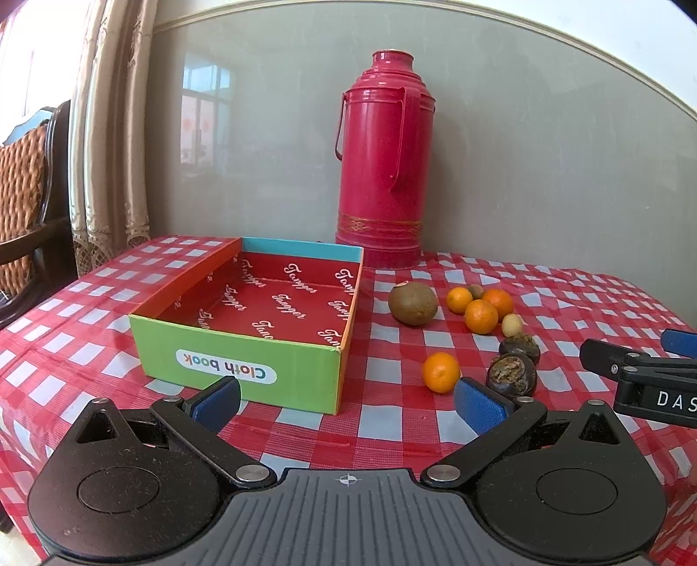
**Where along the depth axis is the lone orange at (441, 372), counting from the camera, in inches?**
9.3 in.

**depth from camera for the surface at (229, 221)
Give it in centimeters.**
66.1 cm.

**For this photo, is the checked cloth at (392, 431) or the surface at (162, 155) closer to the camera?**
The checked cloth at (392, 431).

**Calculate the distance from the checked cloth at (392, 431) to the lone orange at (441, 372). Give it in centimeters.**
6.0 cm.

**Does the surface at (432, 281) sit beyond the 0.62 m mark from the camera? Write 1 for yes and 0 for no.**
0

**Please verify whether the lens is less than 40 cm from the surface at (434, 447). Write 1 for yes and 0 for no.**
1

